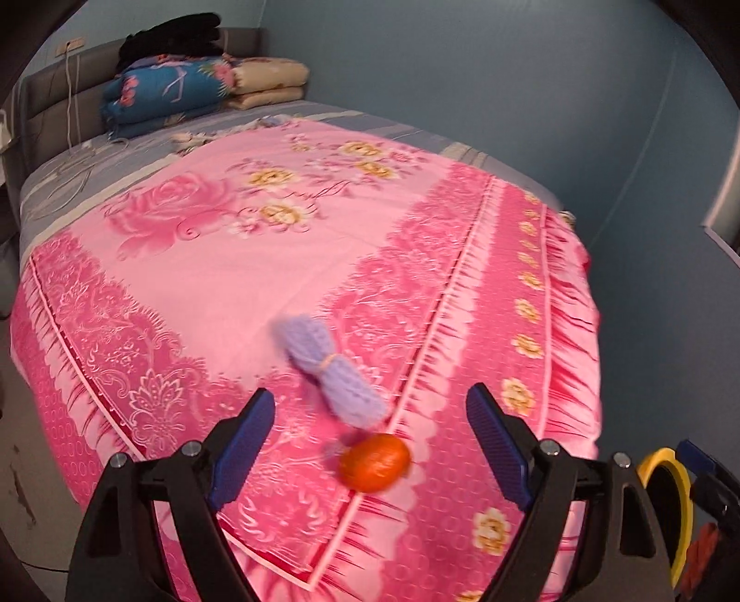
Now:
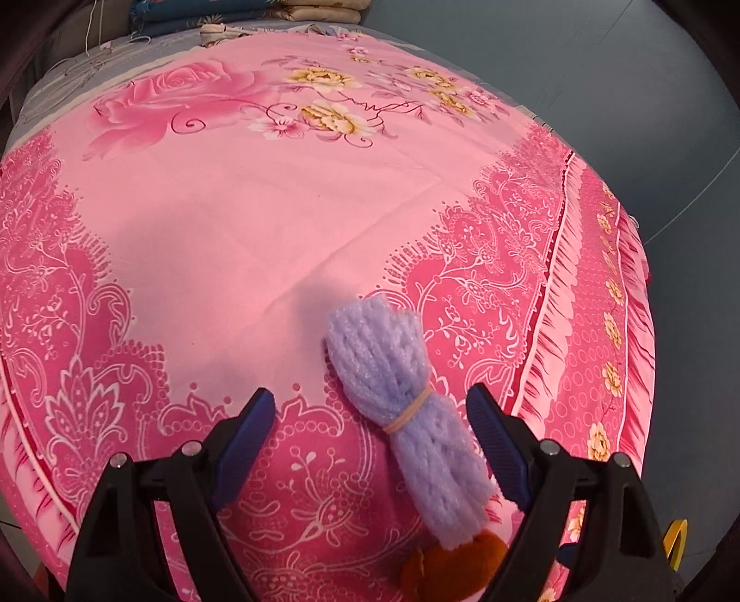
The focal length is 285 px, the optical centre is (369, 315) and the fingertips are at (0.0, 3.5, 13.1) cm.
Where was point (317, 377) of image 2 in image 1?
[283, 361]
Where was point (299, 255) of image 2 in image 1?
[268, 306]
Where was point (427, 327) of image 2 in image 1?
[346, 331]
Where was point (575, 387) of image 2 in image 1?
[479, 356]
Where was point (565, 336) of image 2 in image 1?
[466, 323]
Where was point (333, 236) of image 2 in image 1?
[287, 292]
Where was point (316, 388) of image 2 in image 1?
[283, 367]
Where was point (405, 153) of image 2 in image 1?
[333, 229]
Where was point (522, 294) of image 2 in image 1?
[421, 302]
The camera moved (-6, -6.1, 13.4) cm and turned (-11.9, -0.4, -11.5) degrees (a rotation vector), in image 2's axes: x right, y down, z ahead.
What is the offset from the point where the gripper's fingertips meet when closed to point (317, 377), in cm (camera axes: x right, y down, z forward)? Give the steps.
Match in image 1: (283, 361)
Lens distortion: small
With the camera's turn undone = (283, 361) rotated by (11.9, 0.4, 11.5) degrees = (284, 284)
Disparity in y = 284 - 377 = -93 px
Pixels from centre = 284 - 315 = -31 px
Depth = (focal length * move down - pixels from centre * move ahead) / disparity = (285 * (-6.1) - (-31) * 13.4) / (-93) = (-1738.5 - (-415.4)) / (-93) = -1323.1 / (-93) = 14.2 cm
Right of the camera ~ -2.7 cm
Down from the camera ~ 3.2 cm
Offset = (right, down, depth) - fingertips = (-2.7, 3.2, 14.2) - (0.0, 3.5, 13.1) = (-2.7, -0.3, 1.1) cm
If I closed now, would that point be between the fingertips? maybe
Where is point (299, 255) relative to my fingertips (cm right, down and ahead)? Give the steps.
Match in image 1: (268, 306)
Lens distortion: small
With the camera's turn undone = (268, 306) rotated by (11.9, 0.4, 11.5) degrees = (277, 225)
Disparity in y = 225 - 255 = -30 px
Pixels from centre = 225 - 315 = -90 px
Depth = (focal length * move down - pixels from centre * move ahead) / disparity = (285 * (-6.1) - (-90) * 13.4) / (-30) = (-1738.5 - (-1206)) / (-30) = -532.5 / (-30) = 17.8 cm
Right of the camera ~ -4.6 cm
Down from the camera ~ -3.8 cm
Offset = (right, down, depth) - fingertips = (-4.6, -3.8, 17.8) - (0.0, 3.5, 13.1) = (-4.6, -7.3, 4.7) cm
If I closed now, would that point be between the fingertips? no
